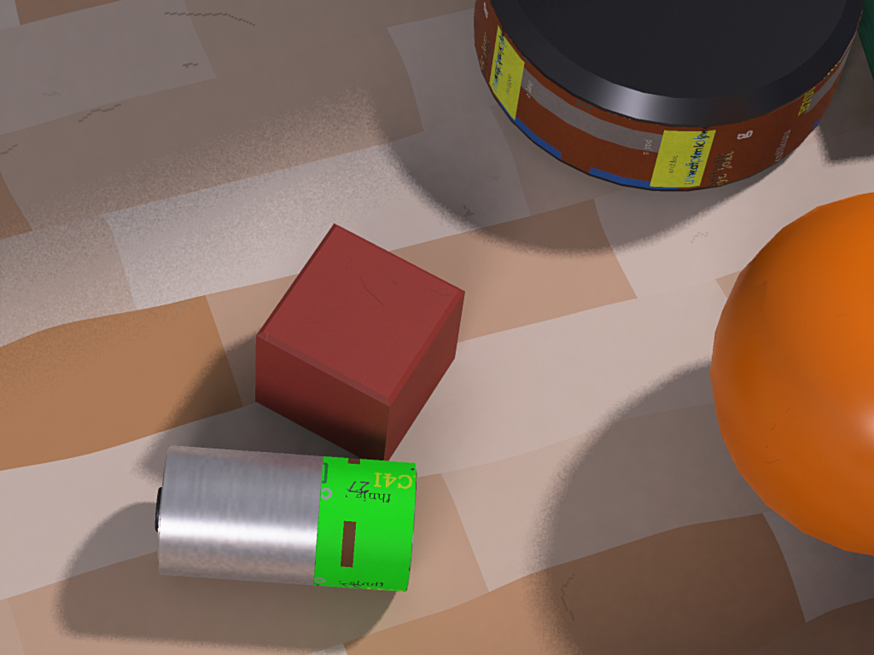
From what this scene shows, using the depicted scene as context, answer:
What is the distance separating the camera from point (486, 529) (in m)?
0.533

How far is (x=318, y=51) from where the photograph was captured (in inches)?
23.17

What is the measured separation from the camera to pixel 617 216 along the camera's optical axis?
57.2cm

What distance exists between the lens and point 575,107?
1.817 feet

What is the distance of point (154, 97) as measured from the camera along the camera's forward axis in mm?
579

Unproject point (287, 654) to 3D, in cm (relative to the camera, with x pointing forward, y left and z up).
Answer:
(51.7, 3.0, -6.6)

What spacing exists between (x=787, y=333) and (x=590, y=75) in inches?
3.34

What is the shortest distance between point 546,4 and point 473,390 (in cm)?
8.5

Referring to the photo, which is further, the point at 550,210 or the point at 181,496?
the point at 550,210

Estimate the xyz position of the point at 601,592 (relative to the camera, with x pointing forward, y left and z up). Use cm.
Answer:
(52.8, -3.4, -5.4)

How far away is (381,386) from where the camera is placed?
0.513m

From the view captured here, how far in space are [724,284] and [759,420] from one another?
0.238 feet

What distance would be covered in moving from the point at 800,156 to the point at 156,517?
17.3 centimetres

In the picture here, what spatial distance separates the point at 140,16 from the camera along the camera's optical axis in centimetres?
59.0

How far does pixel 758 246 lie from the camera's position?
57.1 cm

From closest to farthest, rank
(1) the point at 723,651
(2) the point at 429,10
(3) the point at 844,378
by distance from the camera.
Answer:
(3) the point at 844,378, (1) the point at 723,651, (2) the point at 429,10

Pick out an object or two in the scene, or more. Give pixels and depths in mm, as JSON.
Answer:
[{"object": "battery", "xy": [286, 518], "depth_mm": 504}]

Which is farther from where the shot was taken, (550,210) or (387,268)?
(550,210)
